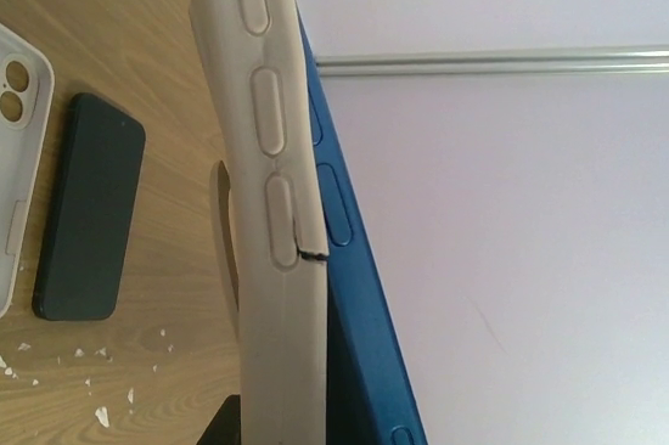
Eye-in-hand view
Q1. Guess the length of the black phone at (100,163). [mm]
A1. 146 millimetres

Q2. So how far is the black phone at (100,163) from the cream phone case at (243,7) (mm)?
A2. 282 millimetres

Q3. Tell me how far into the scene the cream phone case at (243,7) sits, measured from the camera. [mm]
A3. 62 millimetres

